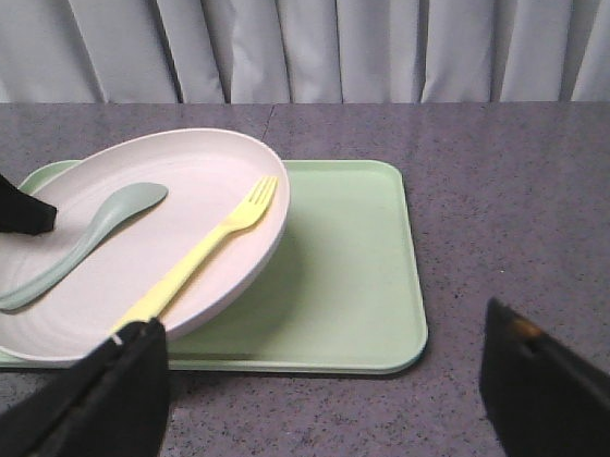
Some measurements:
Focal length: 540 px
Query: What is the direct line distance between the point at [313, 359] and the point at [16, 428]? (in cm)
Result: 29.5 centimetres.
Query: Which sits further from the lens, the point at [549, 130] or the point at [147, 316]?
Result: The point at [549, 130].
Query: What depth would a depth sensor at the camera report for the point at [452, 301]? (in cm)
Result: 40.3 centimetres.
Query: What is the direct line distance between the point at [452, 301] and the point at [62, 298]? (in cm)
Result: 28.0 centimetres.
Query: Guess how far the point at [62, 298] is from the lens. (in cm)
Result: 38.1 centimetres.
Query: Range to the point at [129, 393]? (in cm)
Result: 9.7 centimetres.
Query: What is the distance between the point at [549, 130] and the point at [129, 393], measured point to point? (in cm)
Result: 62.9 centimetres.
